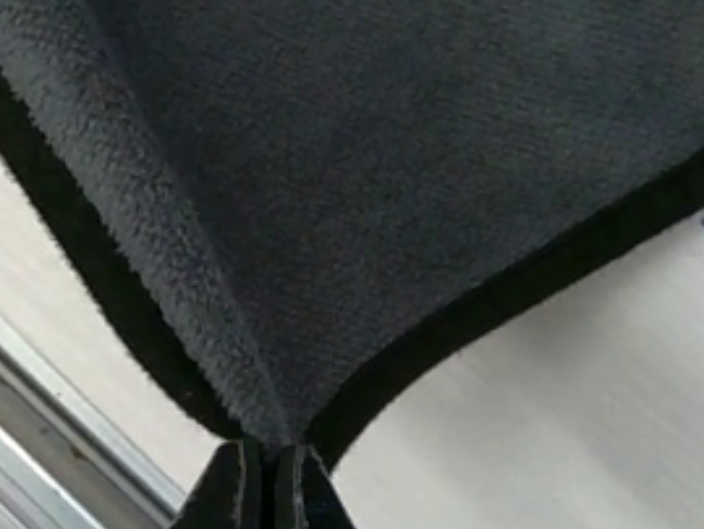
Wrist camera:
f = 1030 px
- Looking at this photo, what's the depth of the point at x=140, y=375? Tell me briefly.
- Its depth is about 24.5 cm.
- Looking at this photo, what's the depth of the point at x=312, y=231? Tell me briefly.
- Its depth is about 21.1 cm.
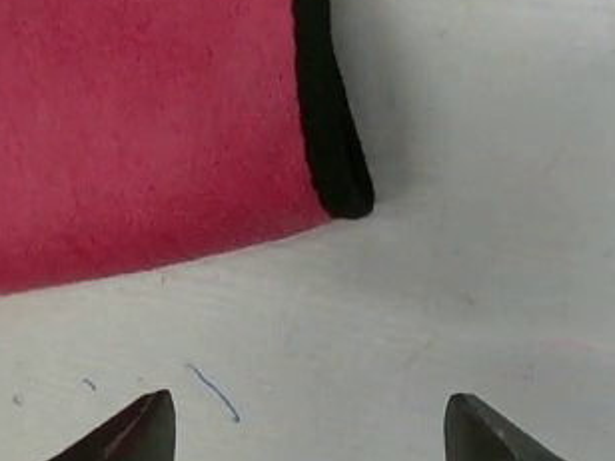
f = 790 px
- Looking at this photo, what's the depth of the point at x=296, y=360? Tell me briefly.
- Its depth is about 23.4 cm.
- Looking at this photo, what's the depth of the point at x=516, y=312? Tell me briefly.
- Its depth is about 21.2 cm.
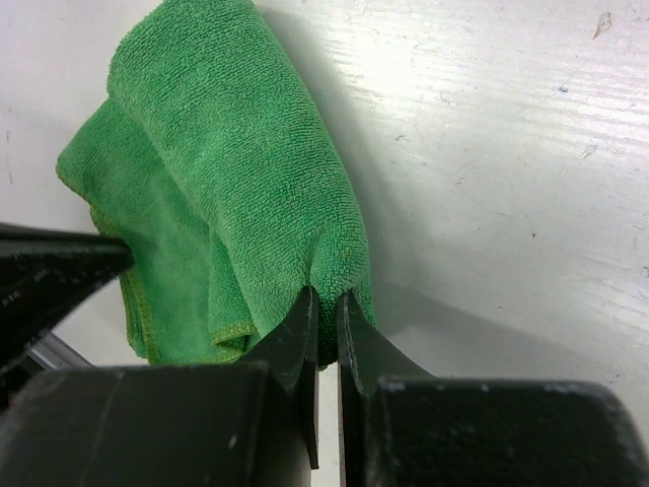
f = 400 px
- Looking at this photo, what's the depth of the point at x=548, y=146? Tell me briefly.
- Its depth is about 13.4 cm.
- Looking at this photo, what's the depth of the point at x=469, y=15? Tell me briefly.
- Its depth is about 13.9 cm.
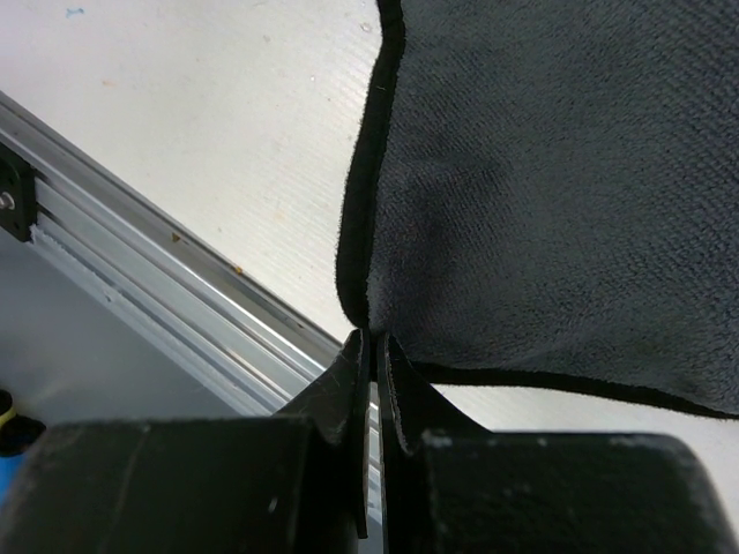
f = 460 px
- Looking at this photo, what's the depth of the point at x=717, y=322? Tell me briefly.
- Its depth is about 16.3 cm.
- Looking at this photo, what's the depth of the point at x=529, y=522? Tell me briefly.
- Its depth is about 3.0 cm.
